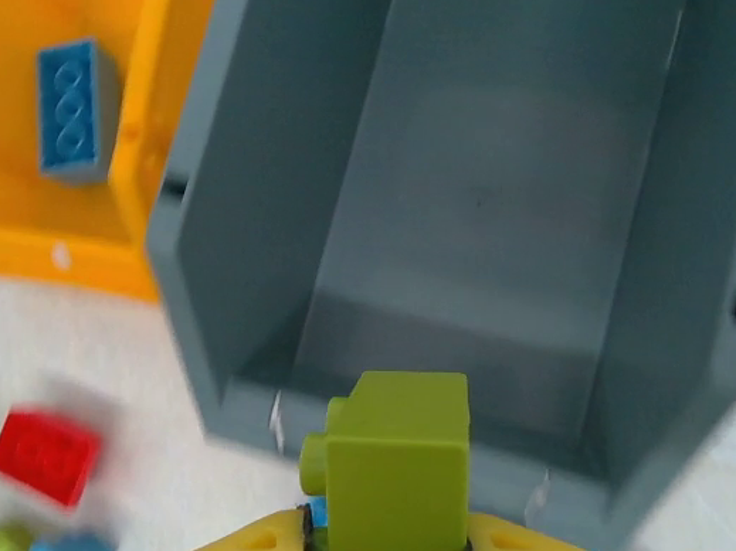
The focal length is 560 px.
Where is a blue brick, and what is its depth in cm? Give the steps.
Location: (77, 77)
Edge pixels: (78, 41), (78, 182)
Size in the image = 182 - 41 = 141 px
Actual size ~ 6.7 cm
Distance from the camera = focal length * actual size / size in the image = 560 * 6.7 / 141 = 26.6 cm
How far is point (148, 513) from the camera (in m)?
0.263
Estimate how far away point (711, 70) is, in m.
0.178
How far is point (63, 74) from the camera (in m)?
0.265
